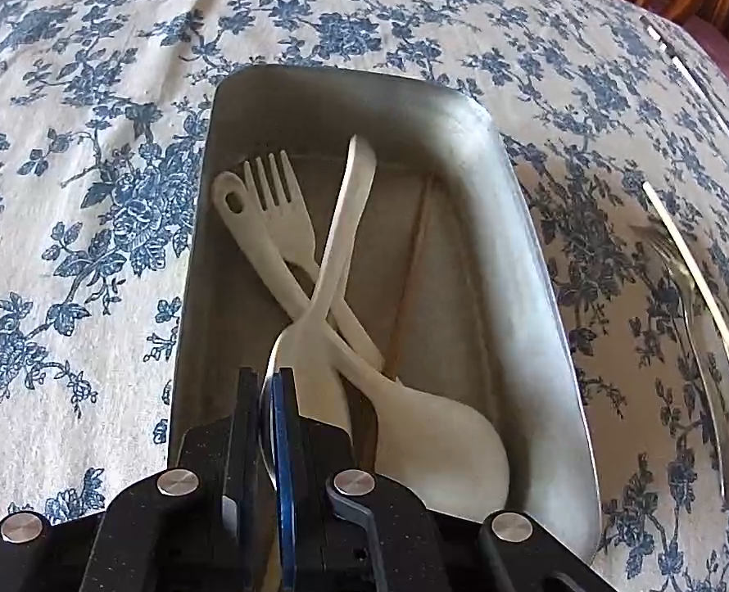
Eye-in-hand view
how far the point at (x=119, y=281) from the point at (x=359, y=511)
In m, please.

around 0.155m

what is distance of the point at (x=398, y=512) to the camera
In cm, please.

around 7.5cm

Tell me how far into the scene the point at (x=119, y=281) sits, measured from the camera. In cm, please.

around 18.8cm

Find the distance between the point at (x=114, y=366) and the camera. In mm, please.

around 170mm

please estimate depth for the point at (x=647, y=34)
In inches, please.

around 20.1in

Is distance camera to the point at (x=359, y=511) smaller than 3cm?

no

